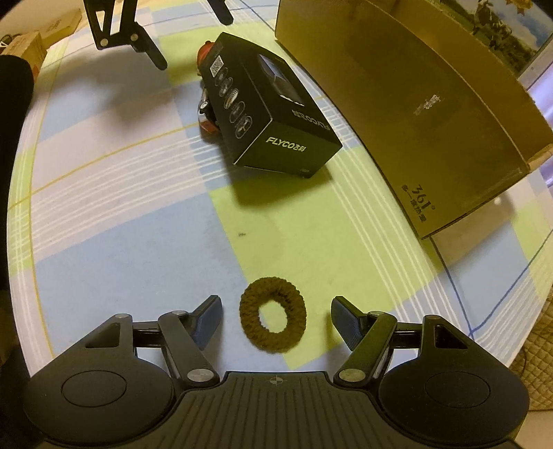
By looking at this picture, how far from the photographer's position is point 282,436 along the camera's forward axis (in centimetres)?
3.6

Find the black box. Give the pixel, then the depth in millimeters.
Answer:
[270, 107], 138 millimeters

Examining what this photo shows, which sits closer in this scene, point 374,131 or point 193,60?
point 374,131

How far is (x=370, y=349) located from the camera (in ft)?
0.21

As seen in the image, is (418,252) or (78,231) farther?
(418,252)

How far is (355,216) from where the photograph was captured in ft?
0.69

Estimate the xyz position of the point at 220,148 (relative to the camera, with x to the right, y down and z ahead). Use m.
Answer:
(-0.047, -0.078, 0.209)

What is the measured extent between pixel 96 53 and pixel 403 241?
1.539 ft

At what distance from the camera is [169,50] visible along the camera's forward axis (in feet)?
0.81

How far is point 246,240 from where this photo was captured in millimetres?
187

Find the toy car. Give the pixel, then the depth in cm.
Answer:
(206, 116), 18.7 cm

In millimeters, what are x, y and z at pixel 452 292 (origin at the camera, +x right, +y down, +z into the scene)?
(169, 51, 202)

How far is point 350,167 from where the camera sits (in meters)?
0.23

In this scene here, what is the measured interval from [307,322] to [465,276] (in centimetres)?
17.6

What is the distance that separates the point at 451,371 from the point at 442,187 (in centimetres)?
16.0

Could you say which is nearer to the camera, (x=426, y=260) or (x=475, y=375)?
(x=475, y=375)

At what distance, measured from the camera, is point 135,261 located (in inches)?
6.59

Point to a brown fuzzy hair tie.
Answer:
[273,319]

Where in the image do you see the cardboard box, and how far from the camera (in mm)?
(415, 104), 154 mm

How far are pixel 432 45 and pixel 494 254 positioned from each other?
31.0cm

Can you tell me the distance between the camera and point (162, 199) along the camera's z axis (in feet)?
0.61
